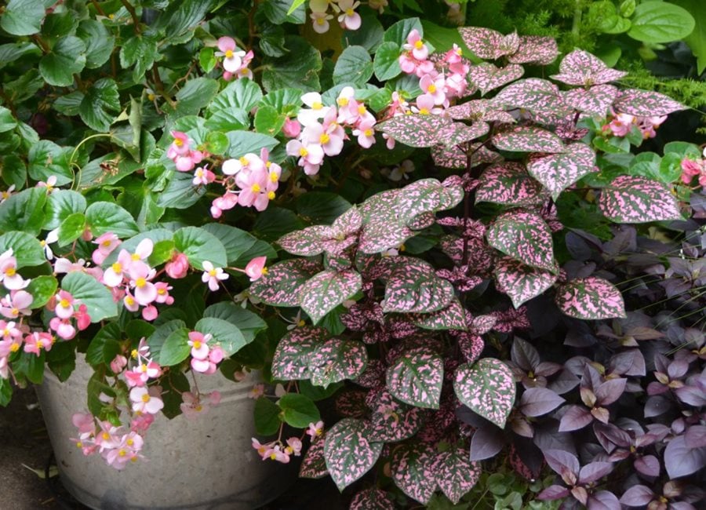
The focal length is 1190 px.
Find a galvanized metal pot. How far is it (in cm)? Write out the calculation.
Pixel: (169, 453)
Edges: (51, 439), (291, 470)
Size in pixels = √((291 − 51)² + (470 − 439)²) = 242 px
True size ≈ 26.4 cm
Distance = focal length × true size / size in pixels = 1190 × 26.4 / 242 = 129.8 cm
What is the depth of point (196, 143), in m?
1.109
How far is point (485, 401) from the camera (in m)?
1.051
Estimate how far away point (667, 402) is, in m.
1.110
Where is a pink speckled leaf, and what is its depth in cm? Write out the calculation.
Pixel: (638, 201)
Edges: (600, 198), (678, 205)
Size in pixels = √((678 − 600)² + (205 − 198)²) = 78 px
True size ≈ 7.1 cm
Distance = focal length × true size / size in pixels = 1190 × 7.1 / 78 = 108.3 cm
